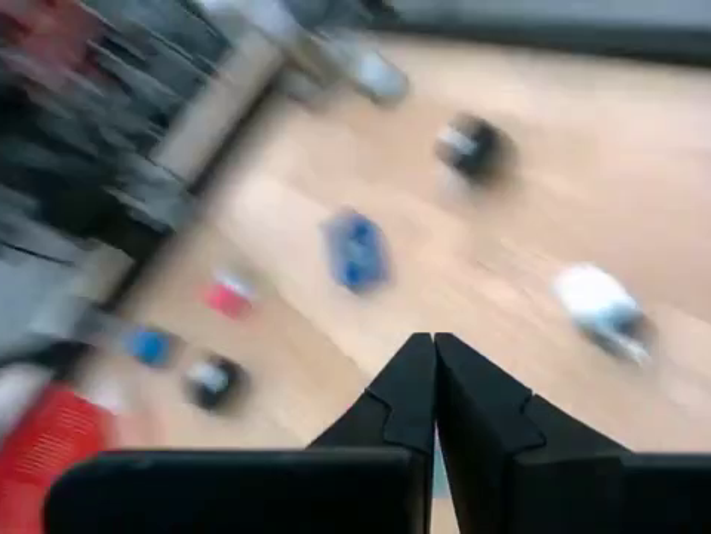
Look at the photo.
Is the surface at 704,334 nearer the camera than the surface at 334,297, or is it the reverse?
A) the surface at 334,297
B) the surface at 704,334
B)
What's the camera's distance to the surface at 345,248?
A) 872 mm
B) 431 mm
B)
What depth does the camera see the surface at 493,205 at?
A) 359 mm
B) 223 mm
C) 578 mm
A)
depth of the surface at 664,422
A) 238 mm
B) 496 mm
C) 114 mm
A)
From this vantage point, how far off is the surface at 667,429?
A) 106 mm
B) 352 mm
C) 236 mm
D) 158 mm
C)
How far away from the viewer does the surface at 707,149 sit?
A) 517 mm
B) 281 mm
B)
